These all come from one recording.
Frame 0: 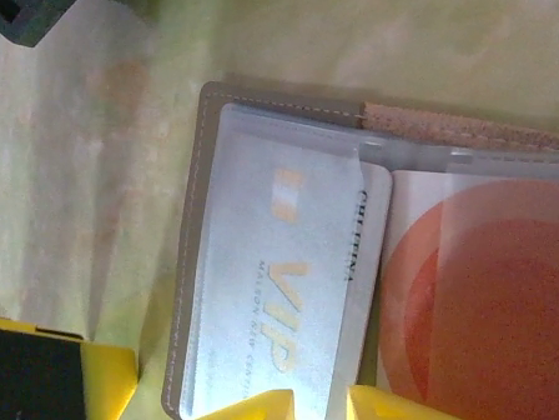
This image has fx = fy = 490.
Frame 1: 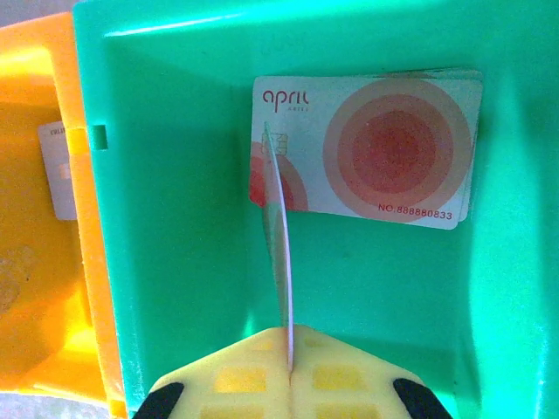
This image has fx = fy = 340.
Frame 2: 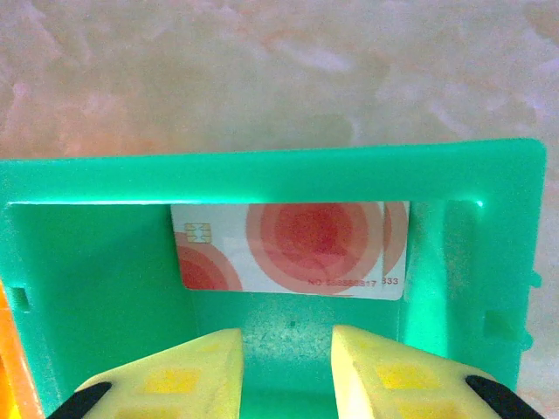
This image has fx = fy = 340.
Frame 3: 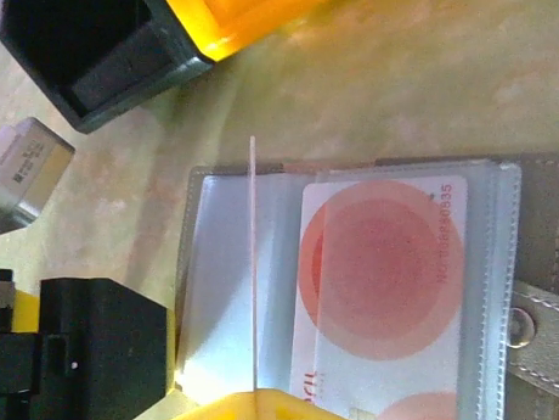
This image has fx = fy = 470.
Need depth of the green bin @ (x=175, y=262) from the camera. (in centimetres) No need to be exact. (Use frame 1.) That's 12 cm.
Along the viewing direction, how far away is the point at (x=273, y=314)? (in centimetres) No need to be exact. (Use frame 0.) The camera is 12 cm from the point at (x=273, y=314).
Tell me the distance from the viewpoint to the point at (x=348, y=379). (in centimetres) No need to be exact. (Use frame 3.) I'd say 15 cm.
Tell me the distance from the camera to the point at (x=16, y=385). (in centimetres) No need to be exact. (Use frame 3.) 15 cm or so.
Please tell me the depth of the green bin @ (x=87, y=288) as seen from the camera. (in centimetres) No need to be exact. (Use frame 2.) That's 11 cm.
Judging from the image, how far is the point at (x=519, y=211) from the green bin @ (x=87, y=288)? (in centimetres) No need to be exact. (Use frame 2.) About 12 cm, straight-line.
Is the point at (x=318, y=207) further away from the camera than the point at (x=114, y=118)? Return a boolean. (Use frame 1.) True
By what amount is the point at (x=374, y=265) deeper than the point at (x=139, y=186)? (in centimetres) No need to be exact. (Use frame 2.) Roughly 6 cm farther from the camera.
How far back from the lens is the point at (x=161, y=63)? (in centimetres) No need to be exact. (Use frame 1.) The depth is 10 cm.
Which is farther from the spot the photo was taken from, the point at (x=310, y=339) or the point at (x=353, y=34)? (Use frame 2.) The point at (x=310, y=339), I'd say.
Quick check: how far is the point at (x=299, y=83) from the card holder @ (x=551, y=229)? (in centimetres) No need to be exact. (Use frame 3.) 11 cm
